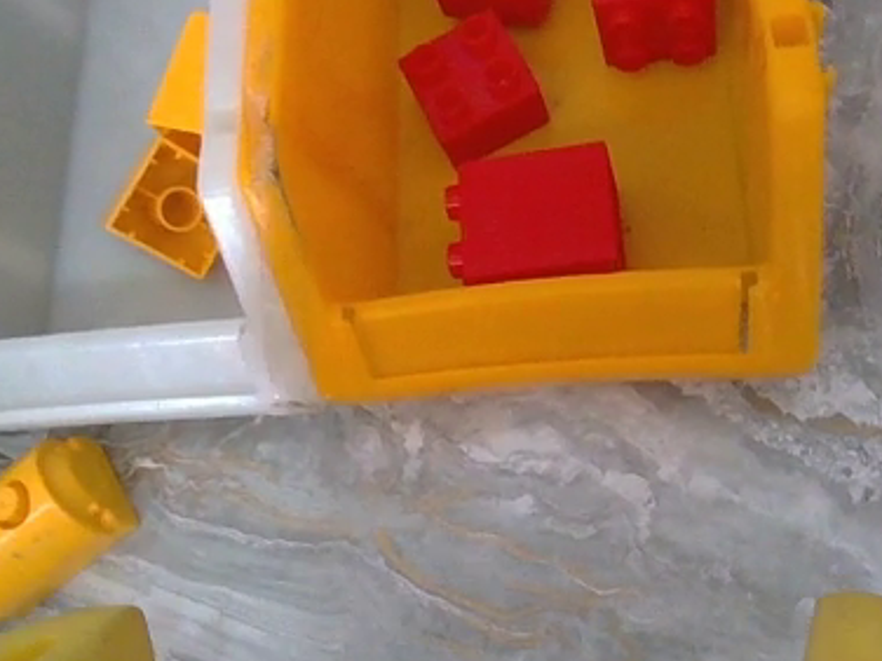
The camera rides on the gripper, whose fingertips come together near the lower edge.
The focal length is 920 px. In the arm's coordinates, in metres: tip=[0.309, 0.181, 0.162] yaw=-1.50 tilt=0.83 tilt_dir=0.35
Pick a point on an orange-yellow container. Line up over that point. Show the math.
Orange-yellow container: at (538, 341)
Spot straight below the gripper: (649, 631)
Offset right in the picture ≈ -0.016 m
Offset up in the picture ≈ 0.065 m
Picture right, in the arm's axes = (cos(yaw), sin(yaw)) = (cos(-1.50), sin(-1.50)) = (0.071, -0.997)
Picture up, in the arm's axes = (-sin(yaw), cos(yaw)) = (0.997, 0.071)
Move = offset right × picture right + offset up × picture up = -0.016 × (0.071, -0.997) + 0.065 × (0.997, 0.071) = (0.064, 0.021) m
Goal = tip + move = (0.309, 0.181) + (0.064, 0.021) = (0.373, 0.202) m
Length of the move = √(0.064² + 0.021²) = 0.067 m
Already lined up (within 0.02 m)? 0.067 ≥ 0.02, so no
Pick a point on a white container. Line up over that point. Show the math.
White container: at (71, 376)
Spot straight below the gripper: (649, 631)
Offset right in the picture ≈ -0.143 m
Offset up in the picture ≈ 0.067 m
Picture right, in the arm's axes = (cos(yaw), sin(yaw)) = (cos(-1.50), sin(-1.50)) = (0.071, -0.997)
Picture up, in the arm's axes = (-sin(yaw), cos(yaw)) = (0.997, 0.071)
Move = offset right × picture right + offset up × picture up = -0.143 × (0.071, -0.997) + 0.067 × (0.997, 0.071) = (0.057, 0.147) m
Goal = tip + move = (0.309, 0.181) + (0.057, 0.147) = (0.366, 0.328) m
Length of the move = √(0.057² + 0.147²) = 0.158 m
Already lined up (within 0.02 m)? 0.158 ≥ 0.02, so no
